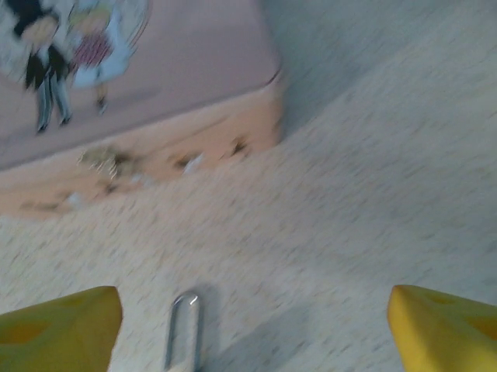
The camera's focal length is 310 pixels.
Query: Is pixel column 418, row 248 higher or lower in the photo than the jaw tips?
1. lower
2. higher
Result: 2
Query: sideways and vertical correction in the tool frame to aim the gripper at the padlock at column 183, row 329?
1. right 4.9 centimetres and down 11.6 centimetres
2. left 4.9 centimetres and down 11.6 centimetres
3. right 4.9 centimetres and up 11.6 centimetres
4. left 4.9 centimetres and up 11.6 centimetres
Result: 2
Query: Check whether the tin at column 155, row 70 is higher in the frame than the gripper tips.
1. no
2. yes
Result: 2
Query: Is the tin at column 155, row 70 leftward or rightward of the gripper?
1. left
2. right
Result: 1
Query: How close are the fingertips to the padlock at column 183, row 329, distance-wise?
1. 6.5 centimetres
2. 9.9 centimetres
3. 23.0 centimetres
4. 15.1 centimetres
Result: 4
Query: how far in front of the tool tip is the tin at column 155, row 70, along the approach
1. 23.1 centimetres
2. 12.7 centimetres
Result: 2
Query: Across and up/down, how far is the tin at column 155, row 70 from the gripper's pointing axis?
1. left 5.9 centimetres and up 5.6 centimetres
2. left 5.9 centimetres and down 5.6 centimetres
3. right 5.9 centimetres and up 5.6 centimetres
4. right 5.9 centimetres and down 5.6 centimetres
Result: 1
